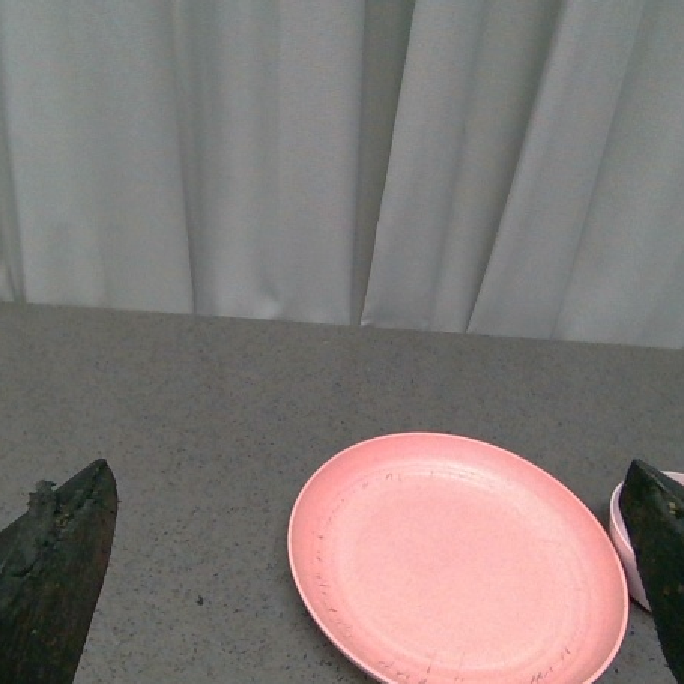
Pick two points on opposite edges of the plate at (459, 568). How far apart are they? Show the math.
True size ≈ 22.1 cm
Edge pixels: (300, 495), (616, 653)
Size in the image = √((616 - 300)² + (653 - 495)²) = 353 px
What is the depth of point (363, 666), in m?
0.34
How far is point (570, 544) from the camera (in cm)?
43.3
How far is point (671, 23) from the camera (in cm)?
53.2
